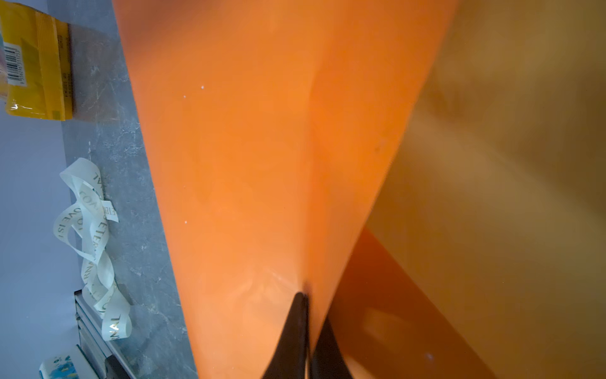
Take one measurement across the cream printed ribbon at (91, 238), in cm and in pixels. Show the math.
Physical size: about 22.1 cm
Opposite edges: (64, 170), (129, 334)
Apparent size = sqrt((129 - 64)^2 + (334 - 170)^2) = 176 px
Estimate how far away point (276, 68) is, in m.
0.089
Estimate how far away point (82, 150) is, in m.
0.336
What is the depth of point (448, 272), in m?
0.080
